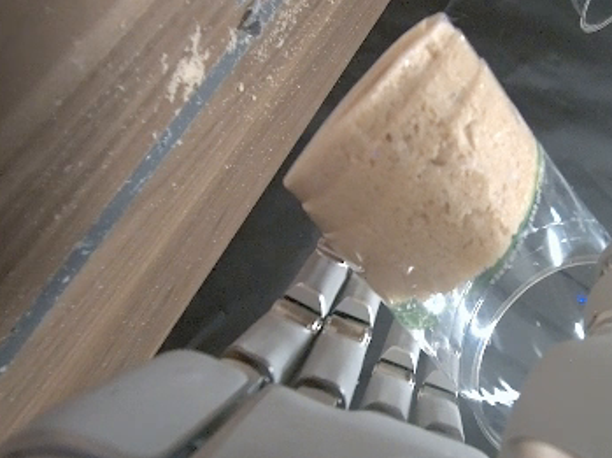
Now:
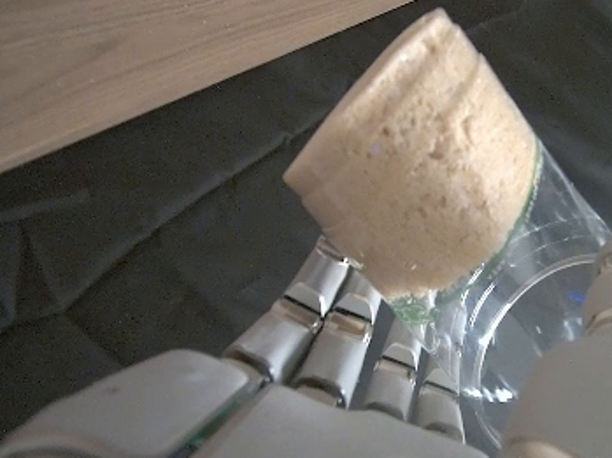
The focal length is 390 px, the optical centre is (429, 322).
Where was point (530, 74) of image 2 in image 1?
[522, 15]
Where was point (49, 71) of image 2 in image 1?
[200, 256]
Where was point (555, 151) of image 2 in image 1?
[562, 90]
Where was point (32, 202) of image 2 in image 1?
[194, 337]
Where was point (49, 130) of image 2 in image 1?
[196, 286]
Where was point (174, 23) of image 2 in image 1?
[258, 168]
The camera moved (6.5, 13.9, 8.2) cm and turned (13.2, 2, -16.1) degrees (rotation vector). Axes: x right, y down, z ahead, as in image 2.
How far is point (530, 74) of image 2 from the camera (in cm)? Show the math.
Match in image 1: (522, 15)
Lens distortion: small, but non-square pixels can throw off triangulation
Depth by eye: about 69.0 cm
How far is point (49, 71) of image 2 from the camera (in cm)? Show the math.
Match in image 1: (200, 256)
Lens distortion: small, but non-square pixels can throw off triangulation
Depth by eye: about 28.9 cm
